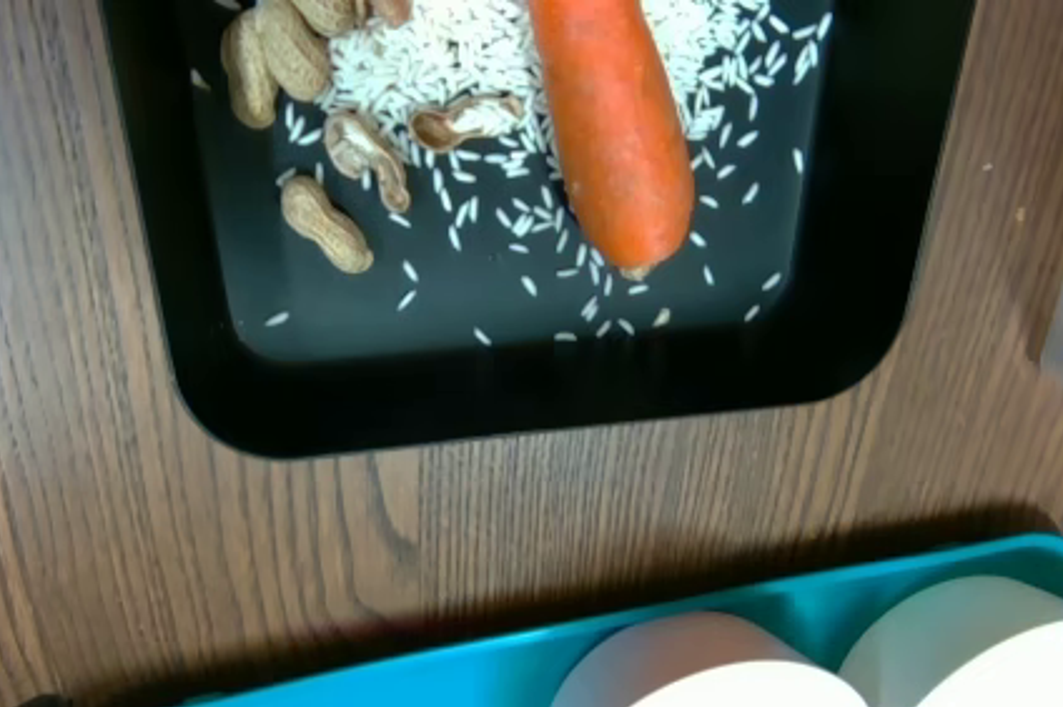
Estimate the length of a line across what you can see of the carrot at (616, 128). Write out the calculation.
Actual span ≈ 2.8 cm
Opposite edges: (558, 142), (677, 114)
Span in pixels = √((677 - 558)² + (142 - 114)²) = 122 px
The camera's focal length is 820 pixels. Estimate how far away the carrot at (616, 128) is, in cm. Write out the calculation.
Distance from the camera = focal length × actual span / span in pixels = 820 × 2.8 / 122 = 18.8 cm
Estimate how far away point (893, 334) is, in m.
0.214
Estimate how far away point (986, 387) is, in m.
0.282
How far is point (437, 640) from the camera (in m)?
0.284
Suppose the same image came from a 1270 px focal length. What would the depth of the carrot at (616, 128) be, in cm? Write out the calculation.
Distance from the camera = focal length × actual span / span in pixels = 1270 × 2.8 / 122 = 29.1 cm
